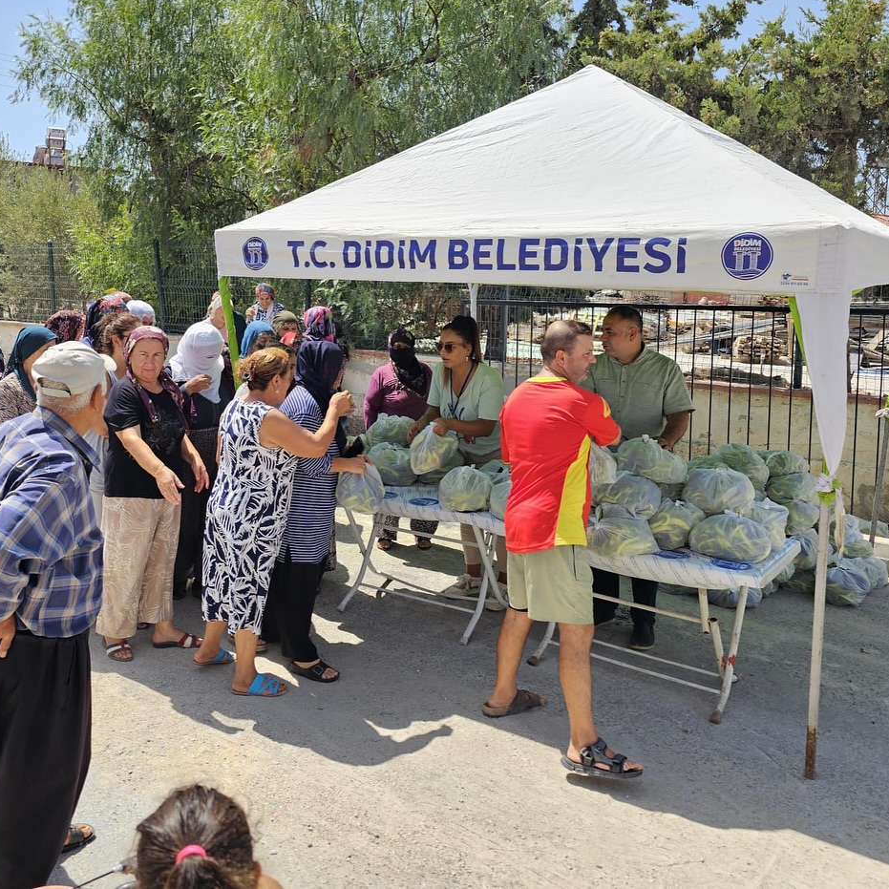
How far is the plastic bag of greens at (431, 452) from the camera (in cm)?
536.3
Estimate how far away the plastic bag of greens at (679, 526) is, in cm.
443.8
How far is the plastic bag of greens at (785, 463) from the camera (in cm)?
547.3
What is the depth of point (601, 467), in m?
4.191
